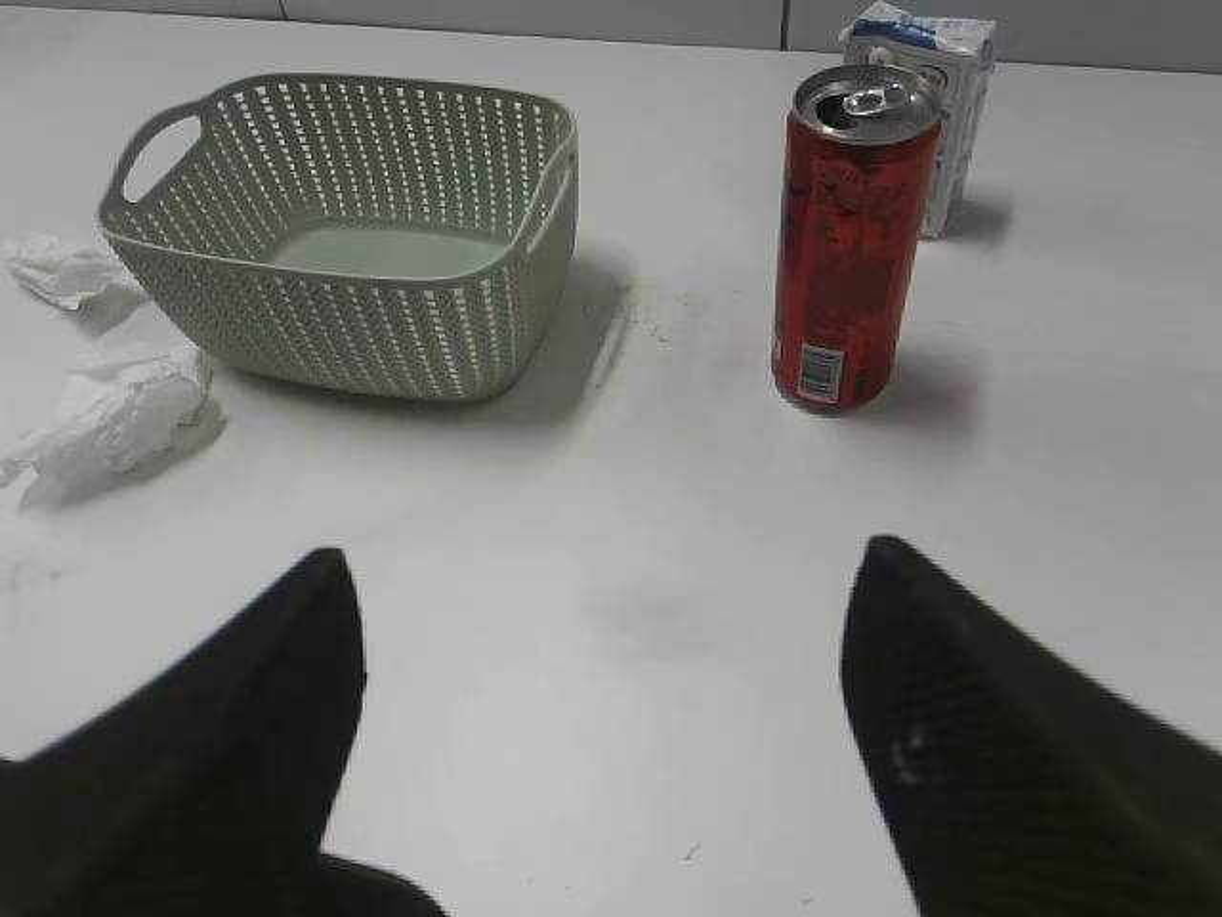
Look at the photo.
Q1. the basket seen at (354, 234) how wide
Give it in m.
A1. Around 0.209 m

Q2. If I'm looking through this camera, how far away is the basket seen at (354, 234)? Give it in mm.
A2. Around 542 mm

